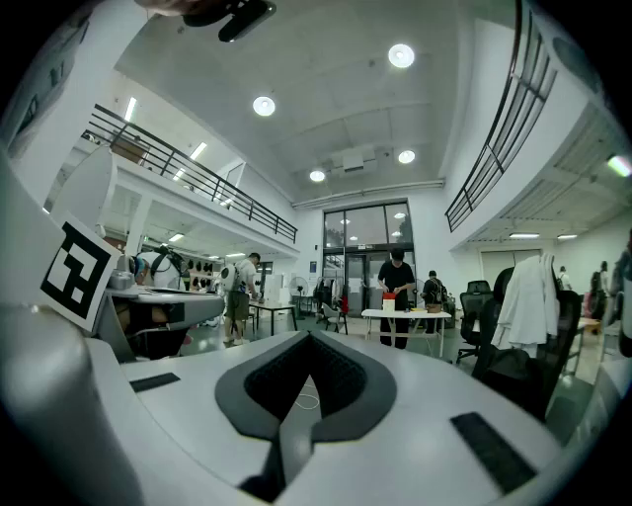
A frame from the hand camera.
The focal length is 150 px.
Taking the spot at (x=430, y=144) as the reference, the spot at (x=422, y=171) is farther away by 0.93 m.
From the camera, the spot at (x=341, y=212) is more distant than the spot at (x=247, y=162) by 1.98 m.
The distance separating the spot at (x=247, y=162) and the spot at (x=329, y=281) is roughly 4.94 m.
